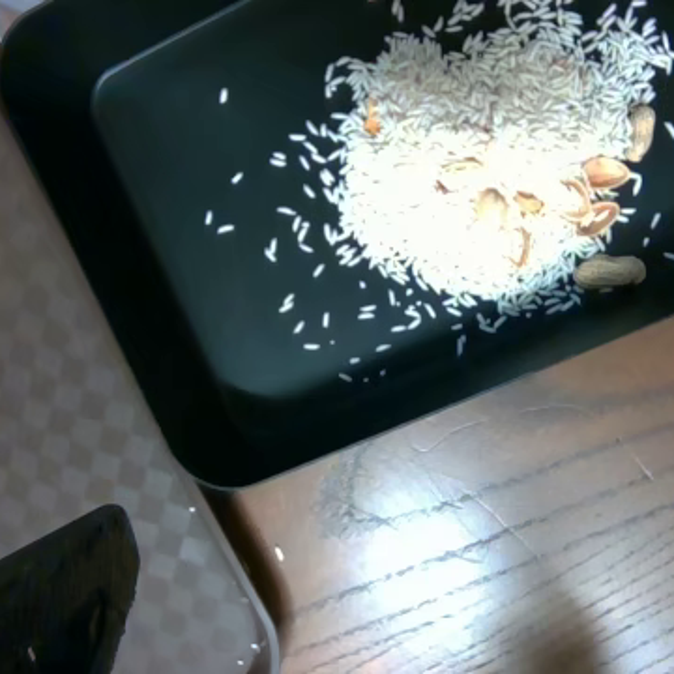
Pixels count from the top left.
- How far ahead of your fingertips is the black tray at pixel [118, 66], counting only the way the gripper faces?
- about 0.199 m
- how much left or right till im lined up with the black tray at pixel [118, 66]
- 0.127 m to the left
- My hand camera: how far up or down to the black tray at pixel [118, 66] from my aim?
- 0.069 m up
